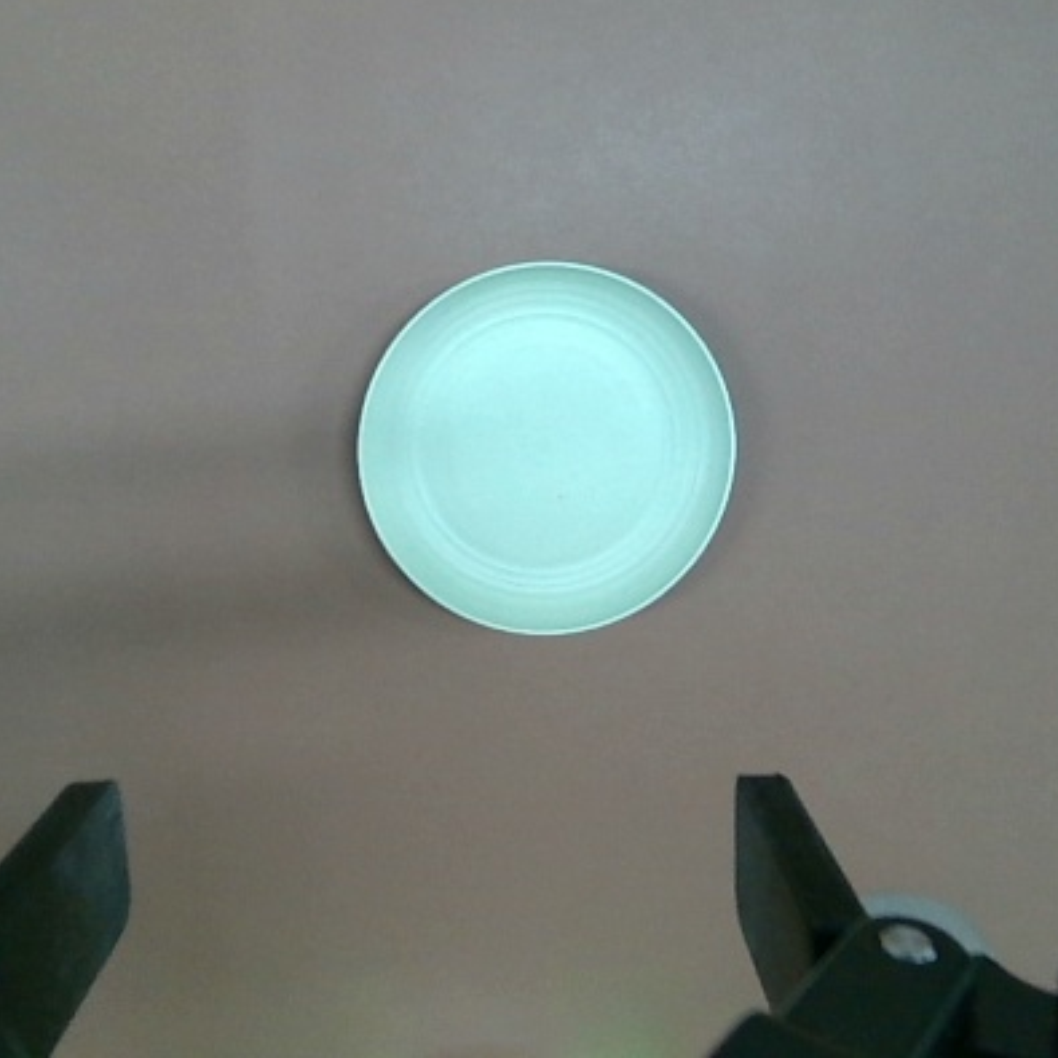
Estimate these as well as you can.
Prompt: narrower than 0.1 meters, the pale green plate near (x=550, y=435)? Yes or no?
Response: no

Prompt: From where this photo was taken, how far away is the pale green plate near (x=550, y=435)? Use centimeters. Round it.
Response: 63 centimeters

